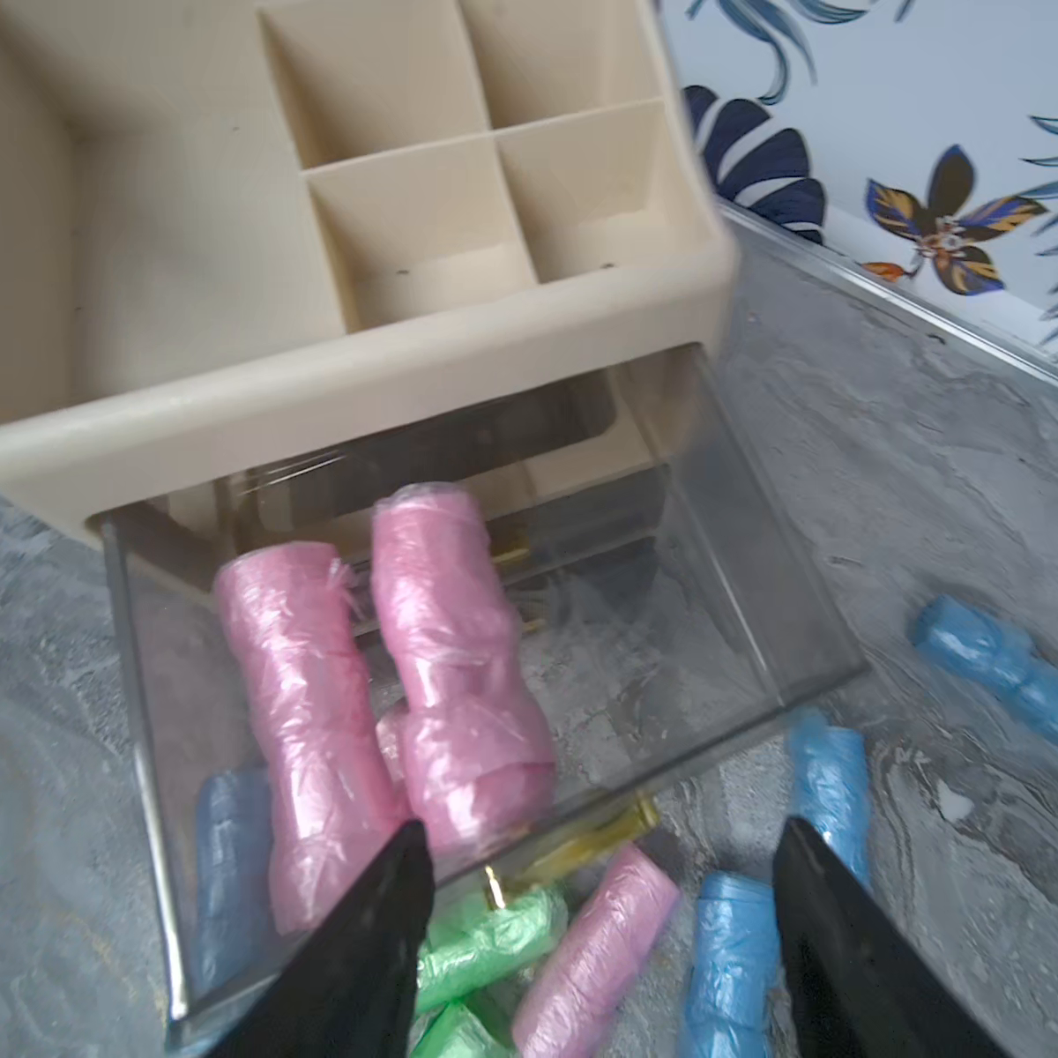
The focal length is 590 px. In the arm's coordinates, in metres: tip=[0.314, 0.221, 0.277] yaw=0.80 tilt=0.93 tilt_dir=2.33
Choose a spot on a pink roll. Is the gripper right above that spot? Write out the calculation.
Pink roll: at (567, 1011)
Going straight down, the gripper lands at: (597, 849)
Gap right in the image ~ -0.007 m
Gap up in the image ~ -0.066 m
Image right, in the arm's axes = (cos(yaw), sin(yaw)) = (cos(0.80), sin(0.80)) = (0.697, 0.717)
Image up, in the arm's axes = (-sin(yaw), cos(yaw)) = (-0.717, 0.697)
Move = gap right * image right + gap up * image up = -0.007 * (0.697, 0.717) + (-0.066) * (-0.717, 0.697) = (0.042, -0.051) m
New position = tip + move = (0.314, 0.221) + (0.042, -0.051) = (0.356, 0.170) m
Length of the move = sqrt(0.042**2 + (-0.051)**2) = 0.066 m
Lined up (within 0.02 m)? 0.066 >= 0.02, so no
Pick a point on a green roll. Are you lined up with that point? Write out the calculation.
Green roll: at (508, 938)
Going straight down, the gripper lands at: (597, 849)
Gap right in the image ~ -0.037 m
Gap up in the image ~ -0.038 m
Image right, in the arm's axes = (cos(yaw), sin(yaw)) = (cos(0.80), sin(0.80)) = (0.697, 0.717)
Image up, in the arm's axes = (-sin(yaw), cos(yaw)) = (-0.717, 0.697)
Move = gap right * image right + gap up * image up = -0.037 * (0.697, 0.717) + (-0.038) * (-0.717, 0.697) = (0.001, -0.053) m
New position = tip + move = (0.314, 0.221) + (0.001, -0.053) = (0.315, 0.168) m
Length of the move = sqrt(0.001**2 + (-0.053)**2) = 0.053 m
Lined up (within 0.02 m)? 0.053 >= 0.02, so no
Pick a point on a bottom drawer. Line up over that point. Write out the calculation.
Bottom drawer: at (684, 633)
Going straight down, the gripper lands at: (597, 849)
Gap right in the image ~ 0.062 m
Gap up in the image ~ 0.114 m
Image right, in the arm's axes = (cos(yaw), sin(yaw)) = (cos(0.80), sin(0.80)) = (0.697, 0.717)
Image up, in the arm's axes = (-sin(yaw), cos(yaw)) = (-0.717, 0.697)
Move = gap right * image right + gap up * image up = 0.062 * (0.697, 0.717) + 0.114 * (-0.717, 0.697) = (-0.039, 0.124) m
New position = tip + move = (0.314, 0.221) + (-0.039, 0.124) = (0.275, 0.345) m
Length of the move = sqrt((-0.039)**2 + 0.124**2) = 0.130 m
Already lined up (within 0.02 m)? 0.130 >= 0.02, so no
